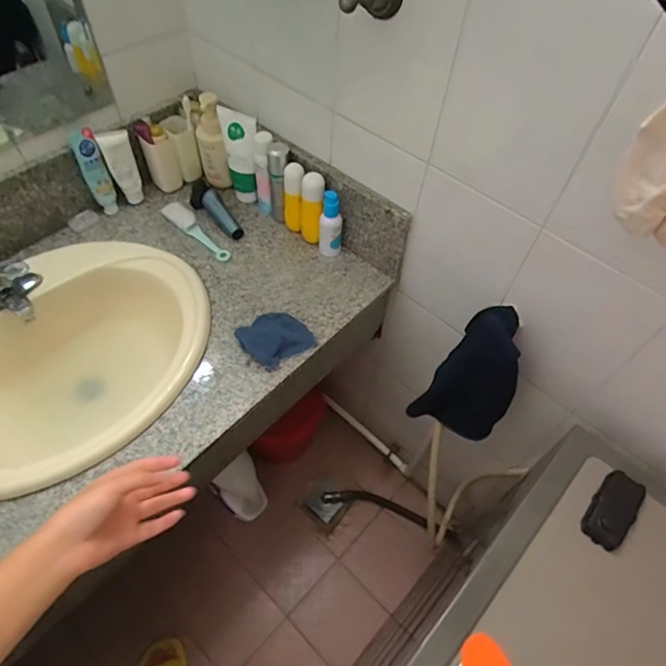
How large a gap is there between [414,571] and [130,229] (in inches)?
46.27

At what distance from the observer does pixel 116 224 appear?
105.0 centimetres

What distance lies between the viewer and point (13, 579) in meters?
0.386

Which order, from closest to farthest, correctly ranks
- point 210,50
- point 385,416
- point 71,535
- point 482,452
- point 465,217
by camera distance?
point 71,535 < point 465,217 < point 210,50 < point 482,452 < point 385,416

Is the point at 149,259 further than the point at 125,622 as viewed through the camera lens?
No

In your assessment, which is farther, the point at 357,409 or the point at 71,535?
the point at 357,409

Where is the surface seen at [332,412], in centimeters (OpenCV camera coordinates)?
(-0.1, 26.5, 158.4)

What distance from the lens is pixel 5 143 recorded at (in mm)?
843

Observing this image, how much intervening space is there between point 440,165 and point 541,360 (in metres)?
0.377

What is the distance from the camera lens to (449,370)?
83.0 centimetres

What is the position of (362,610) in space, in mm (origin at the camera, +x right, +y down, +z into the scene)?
(82, 769, 1321)

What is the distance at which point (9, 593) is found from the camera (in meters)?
0.384

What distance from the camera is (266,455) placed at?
63.64 inches

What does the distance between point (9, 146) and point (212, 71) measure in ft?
1.338

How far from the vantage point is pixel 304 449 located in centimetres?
161.9

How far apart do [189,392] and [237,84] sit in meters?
0.640

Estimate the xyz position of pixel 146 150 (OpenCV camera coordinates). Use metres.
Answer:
(-0.398, -0.389, 1.016)

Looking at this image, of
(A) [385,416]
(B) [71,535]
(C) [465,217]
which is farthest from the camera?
(A) [385,416]

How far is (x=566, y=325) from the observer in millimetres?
762

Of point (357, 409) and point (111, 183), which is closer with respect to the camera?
point (111, 183)

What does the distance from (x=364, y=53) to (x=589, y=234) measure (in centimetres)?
42.4

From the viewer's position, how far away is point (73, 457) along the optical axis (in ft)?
2.354

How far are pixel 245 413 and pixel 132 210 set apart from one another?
57.4 cm
